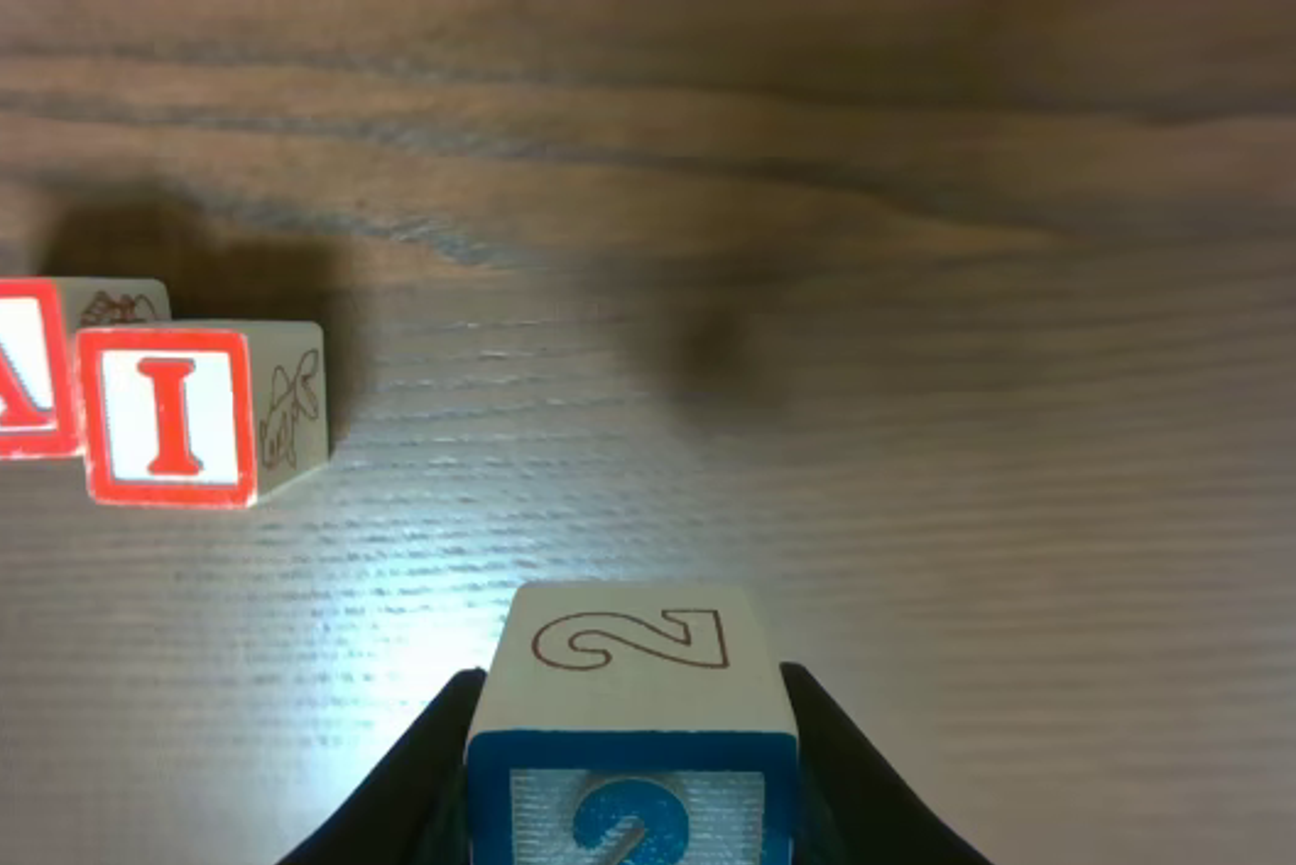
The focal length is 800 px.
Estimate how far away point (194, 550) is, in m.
0.17
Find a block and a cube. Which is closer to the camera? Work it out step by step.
Block: at (633, 738), depth ≈ 7.1 cm
Cube: at (202, 393), depth ≈ 12.9 cm
Depths: 7.1 < 12.9
Closer: block
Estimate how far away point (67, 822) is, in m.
0.18
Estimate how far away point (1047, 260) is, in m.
0.15
